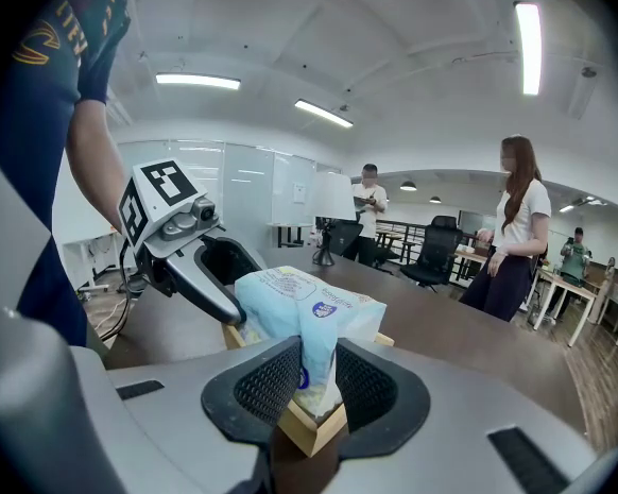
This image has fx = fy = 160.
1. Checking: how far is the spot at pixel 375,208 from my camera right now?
Close to 1.745 m.
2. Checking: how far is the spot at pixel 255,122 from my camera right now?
Close to 2.954 m.
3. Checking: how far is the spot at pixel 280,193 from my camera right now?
Close to 3.591 m.
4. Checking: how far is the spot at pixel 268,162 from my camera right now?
Close to 3.274 m.
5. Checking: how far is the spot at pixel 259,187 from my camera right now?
Close to 3.303 m.
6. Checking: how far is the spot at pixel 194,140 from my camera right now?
Close to 2.450 m.
